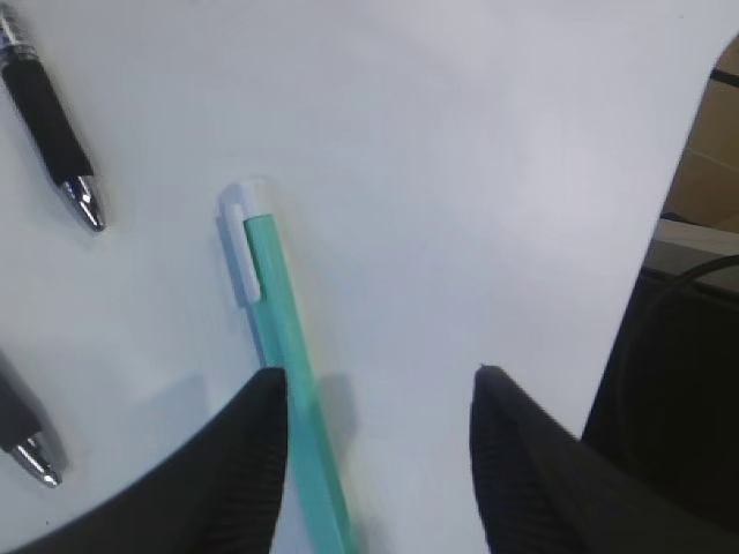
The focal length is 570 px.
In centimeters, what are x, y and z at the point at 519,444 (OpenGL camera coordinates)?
(2.3, -2.9, -8.8)

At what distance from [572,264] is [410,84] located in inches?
3.15

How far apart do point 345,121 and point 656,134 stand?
0.346 feet

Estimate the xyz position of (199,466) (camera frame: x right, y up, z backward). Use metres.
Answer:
(-0.024, -0.030, -0.081)

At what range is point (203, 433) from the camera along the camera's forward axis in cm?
9.1

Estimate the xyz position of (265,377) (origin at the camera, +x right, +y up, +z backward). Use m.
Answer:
(-0.021, -0.023, -0.111)

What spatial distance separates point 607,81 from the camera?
19.3cm

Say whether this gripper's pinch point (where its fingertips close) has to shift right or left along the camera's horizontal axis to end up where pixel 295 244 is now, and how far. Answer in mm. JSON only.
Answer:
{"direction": "left", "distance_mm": 26}

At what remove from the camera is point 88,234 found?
0.175 metres

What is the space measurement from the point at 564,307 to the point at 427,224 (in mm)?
53

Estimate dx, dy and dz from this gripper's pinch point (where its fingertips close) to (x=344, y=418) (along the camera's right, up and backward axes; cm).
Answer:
(-1.0, -1.9, -6.1)

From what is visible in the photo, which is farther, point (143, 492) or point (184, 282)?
point (184, 282)

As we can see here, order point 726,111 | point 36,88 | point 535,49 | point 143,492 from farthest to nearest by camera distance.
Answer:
1. point 726,111
2. point 535,49
3. point 36,88
4. point 143,492

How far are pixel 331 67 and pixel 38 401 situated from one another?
0.136 metres

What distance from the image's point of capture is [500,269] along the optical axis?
18.7cm

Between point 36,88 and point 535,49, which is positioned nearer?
point 36,88

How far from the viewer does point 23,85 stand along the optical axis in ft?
0.548

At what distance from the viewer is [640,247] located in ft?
0.633

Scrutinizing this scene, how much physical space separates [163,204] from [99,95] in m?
0.039

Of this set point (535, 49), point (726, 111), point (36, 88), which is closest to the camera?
point (36, 88)

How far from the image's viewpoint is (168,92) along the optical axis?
0.178m

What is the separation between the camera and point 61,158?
0.167m

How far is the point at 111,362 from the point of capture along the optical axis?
0.174 m

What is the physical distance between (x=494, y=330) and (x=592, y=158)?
0.067 m

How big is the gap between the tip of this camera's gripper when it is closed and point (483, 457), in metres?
0.023

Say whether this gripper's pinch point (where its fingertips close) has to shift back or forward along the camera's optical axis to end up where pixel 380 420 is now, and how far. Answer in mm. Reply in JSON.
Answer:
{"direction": "forward", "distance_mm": 62}

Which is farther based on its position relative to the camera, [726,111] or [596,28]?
[726,111]
